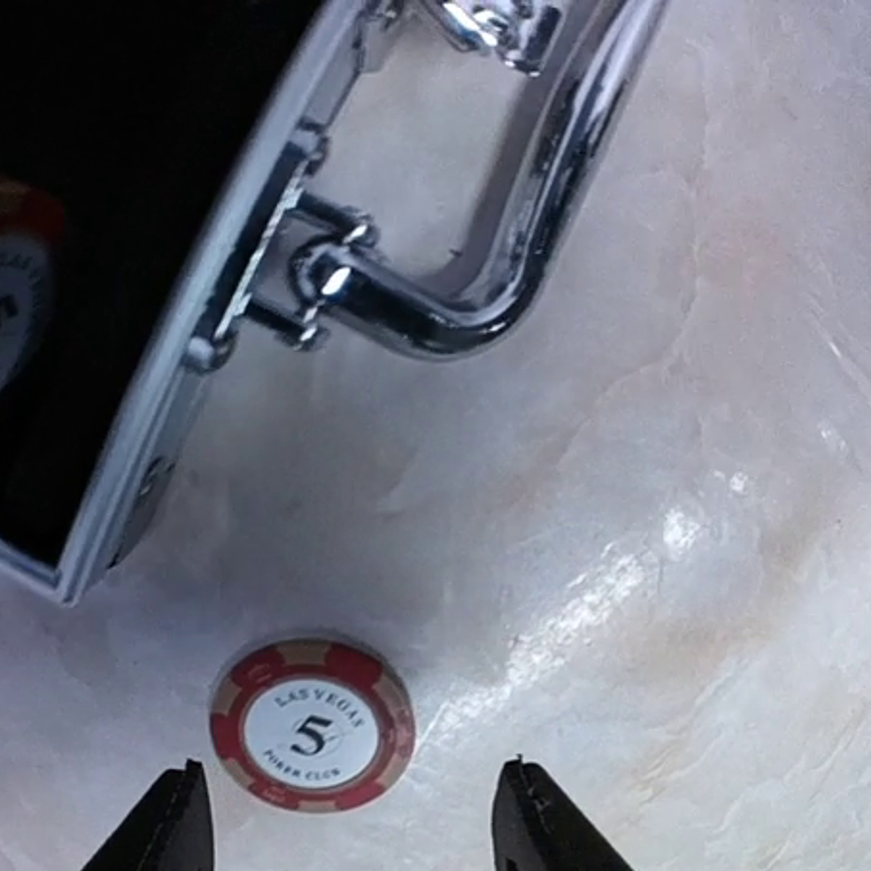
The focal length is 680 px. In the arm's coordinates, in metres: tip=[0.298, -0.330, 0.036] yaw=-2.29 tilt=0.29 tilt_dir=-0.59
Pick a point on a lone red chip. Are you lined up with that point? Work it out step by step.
Lone red chip: at (312, 725)
Spot straight below the gripper: (355, 705)
Error right in the image ≈ -0.009 m
Error up in the image ≈ -0.005 m
Image right, in the arm's axes = (cos(yaw), sin(yaw)) = (cos(-2.29), sin(-2.29)) = (-0.659, -0.752)
Image up, in the arm's axes = (-sin(yaw), cos(yaw)) = (0.752, -0.659)
Move = error right × image right + error up × image up = -0.009 × (-0.659, -0.752) + (-0.005) × (0.752, -0.659) = (0.002, 0.010) m
New position = tip + move = (0.298, -0.330) + (0.002, 0.010) = (0.300, -0.320) m
Length of the move = √(0.002² + 0.010²) = 0.010 m
Lined up (within 0.02 m)? 0.010 < 0.02, so yes
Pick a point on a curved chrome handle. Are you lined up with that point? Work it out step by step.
Curved chrome handle: at (550, 174)
Spot straight below the gripper: (355, 705)
Error right in the image ≈ 0.032 m
Error up in the image ≈ 0.093 m
Image right, in the arm's axes = (cos(yaw), sin(yaw)) = (cos(-2.29), sin(-2.29)) = (-0.659, -0.752)
Image up, in the arm's axes = (-sin(yaw), cos(yaw)) = (0.752, -0.659)
Move = error right × image right + error up × image up = 0.032 × (-0.659, -0.752) + 0.093 × (0.752, -0.659) = (0.049, -0.085) m
New position = tip + move = (0.298, -0.330) + (0.049, -0.085) = (0.347, -0.415) m
Length of the move = √(0.049² + (-0.085)²) = 0.098 m
Lined up (within 0.02 m)? 0.098 ≥ 0.02, so no
